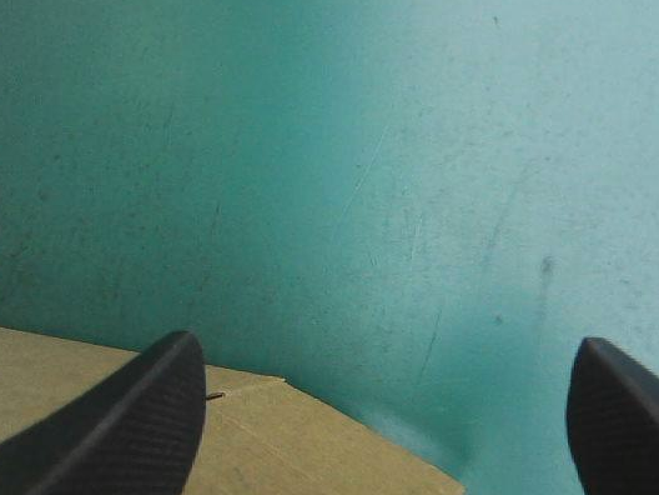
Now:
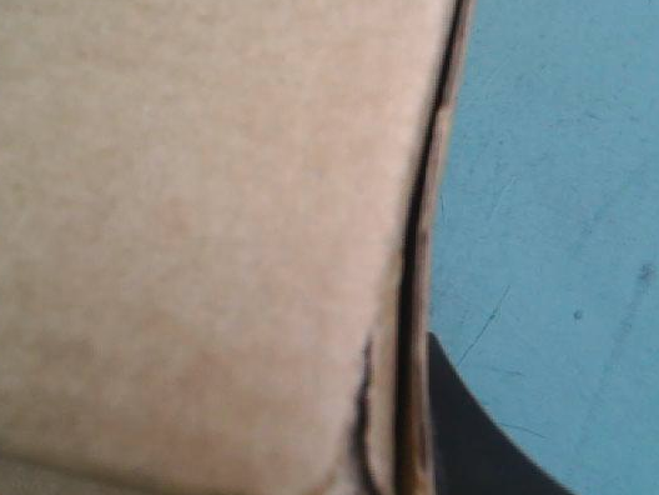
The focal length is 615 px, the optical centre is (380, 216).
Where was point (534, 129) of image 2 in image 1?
[427, 172]
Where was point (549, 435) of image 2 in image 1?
[499, 422]
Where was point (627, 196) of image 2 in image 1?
[517, 204]
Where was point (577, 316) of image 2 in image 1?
[499, 320]
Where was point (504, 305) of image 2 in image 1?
[439, 328]
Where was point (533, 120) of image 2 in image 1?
[424, 164]
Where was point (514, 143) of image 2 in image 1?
[414, 189]
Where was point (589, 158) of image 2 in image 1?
[478, 181]
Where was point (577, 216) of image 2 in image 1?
[479, 235]
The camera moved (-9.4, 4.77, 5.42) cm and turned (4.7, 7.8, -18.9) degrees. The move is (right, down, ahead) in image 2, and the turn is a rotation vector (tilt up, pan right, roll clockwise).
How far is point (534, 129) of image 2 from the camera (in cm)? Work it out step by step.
Same point in image 1: (427, 172)
Lens distortion: small
Without the rotation = (427, 172) rotated by (-4.7, -7.8, 18.9) degrees = (348, 226)
Parallax in x = 348 - 534 = -186 px
Pixels from centre = 348 - 380 = -32 px
Depth = (focal length × move right - pixels from centre × move ahead) / parallax = (615 × (-9.4) - (-32) × 5.42) / (-186) = (-5781 - (-173.44)) / (-186) = -5607.56 / (-186) = 30.1 cm
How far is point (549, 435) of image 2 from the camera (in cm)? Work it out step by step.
Same point in image 1: (499, 422)
Lens distortion: small
Without the rotation = (499, 422) rotated by (-4.7, -7.8, 18.9) degrees = (335, 491)
Parallax in x = 335 - 549 = -214 px
Pixels from centre = 335 - 380 = -45 px
Depth = (focal length × move right - pixels from centre × move ahead) / parallax = (615 × (-9.4) - (-45) × 5.42) / (-214) = (-5781 - (-243.9)) / (-214) = -5537.1 / (-214) = 25.9 cm
